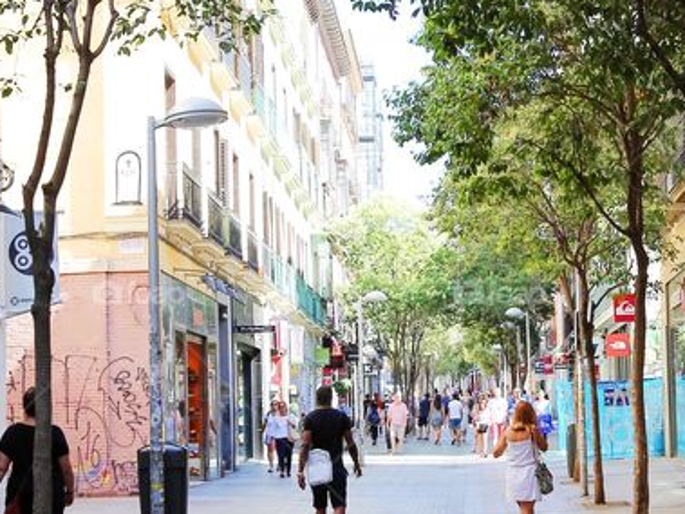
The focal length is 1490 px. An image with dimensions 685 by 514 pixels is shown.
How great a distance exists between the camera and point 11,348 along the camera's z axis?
27355 mm

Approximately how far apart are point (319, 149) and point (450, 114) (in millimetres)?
43936

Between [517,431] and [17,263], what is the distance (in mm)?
7231

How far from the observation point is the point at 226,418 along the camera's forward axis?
112 feet

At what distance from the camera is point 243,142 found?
37200 millimetres

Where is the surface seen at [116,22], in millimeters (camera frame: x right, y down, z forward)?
(-1663, -1729, 11355)

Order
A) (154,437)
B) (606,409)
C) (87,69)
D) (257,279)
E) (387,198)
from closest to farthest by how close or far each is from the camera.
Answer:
(87,69), (154,437), (606,409), (257,279), (387,198)

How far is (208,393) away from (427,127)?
14.5 m

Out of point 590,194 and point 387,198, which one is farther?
point 387,198

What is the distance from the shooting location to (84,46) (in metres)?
10.9

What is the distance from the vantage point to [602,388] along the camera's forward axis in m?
31.8

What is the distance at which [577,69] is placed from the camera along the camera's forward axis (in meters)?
14.4

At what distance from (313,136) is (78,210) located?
103 feet

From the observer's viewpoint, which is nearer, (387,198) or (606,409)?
(606,409)

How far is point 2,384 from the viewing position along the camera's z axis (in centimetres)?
1941

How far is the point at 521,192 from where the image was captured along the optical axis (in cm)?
1787

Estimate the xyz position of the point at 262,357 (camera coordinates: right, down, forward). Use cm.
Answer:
(-226, 288, 4296)

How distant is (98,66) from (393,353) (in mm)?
48061

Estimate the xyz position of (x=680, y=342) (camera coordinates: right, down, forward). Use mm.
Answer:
(7794, 1972, 33920)

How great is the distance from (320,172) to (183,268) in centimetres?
3152

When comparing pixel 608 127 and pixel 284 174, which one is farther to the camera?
pixel 284 174

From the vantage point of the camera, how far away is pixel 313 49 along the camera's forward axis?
2365 inches

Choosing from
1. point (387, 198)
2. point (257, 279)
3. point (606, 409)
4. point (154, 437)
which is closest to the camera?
point (154, 437)
